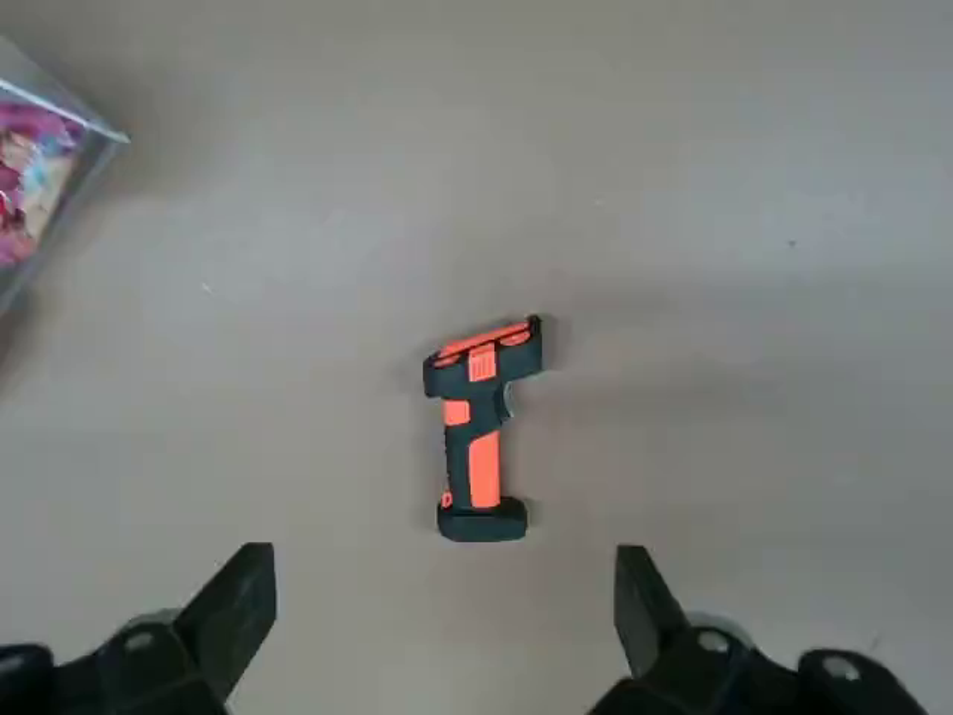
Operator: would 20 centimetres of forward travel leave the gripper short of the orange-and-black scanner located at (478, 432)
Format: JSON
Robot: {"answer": true}
